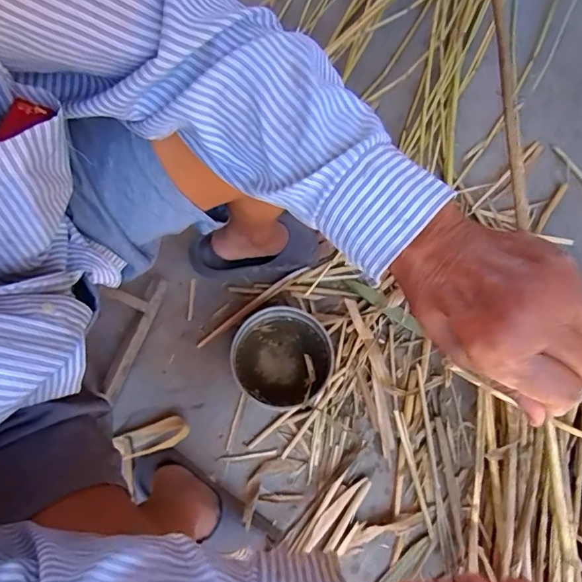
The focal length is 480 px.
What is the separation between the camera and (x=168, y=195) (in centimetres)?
45.7

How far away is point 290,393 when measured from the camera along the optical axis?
0.80 metres

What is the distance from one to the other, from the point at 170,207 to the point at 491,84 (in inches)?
33.61

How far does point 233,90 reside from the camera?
303 mm

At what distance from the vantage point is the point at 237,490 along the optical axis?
2.525 feet

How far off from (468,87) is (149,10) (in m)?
0.95

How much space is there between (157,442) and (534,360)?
662 millimetres

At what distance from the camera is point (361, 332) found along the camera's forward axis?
0.81 metres

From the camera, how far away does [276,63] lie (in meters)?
0.30

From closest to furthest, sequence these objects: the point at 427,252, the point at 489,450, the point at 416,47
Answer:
1. the point at 427,252
2. the point at 489,450
3. the point at 416,47

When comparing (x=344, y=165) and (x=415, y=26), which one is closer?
(x=344, y=165)

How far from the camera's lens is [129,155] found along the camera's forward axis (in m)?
0.42

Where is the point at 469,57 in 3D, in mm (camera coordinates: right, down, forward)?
(382, -502, 1025)

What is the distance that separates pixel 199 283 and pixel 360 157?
23.76 inches

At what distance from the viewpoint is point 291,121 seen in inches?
11.93

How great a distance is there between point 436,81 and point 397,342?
1.709 feet

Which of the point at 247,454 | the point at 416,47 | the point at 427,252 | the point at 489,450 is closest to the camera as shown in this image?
the point at 427,252

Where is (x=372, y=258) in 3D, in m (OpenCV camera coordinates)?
(0.050, -0.020, 0.298)

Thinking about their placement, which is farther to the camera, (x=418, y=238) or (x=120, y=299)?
(x=120, y=299)

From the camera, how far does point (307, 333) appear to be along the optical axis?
81.3 cm

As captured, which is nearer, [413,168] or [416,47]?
[413,168]

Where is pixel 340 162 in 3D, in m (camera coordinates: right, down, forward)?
(0.030, -0.078, 0.289)

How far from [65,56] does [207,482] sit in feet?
2.13
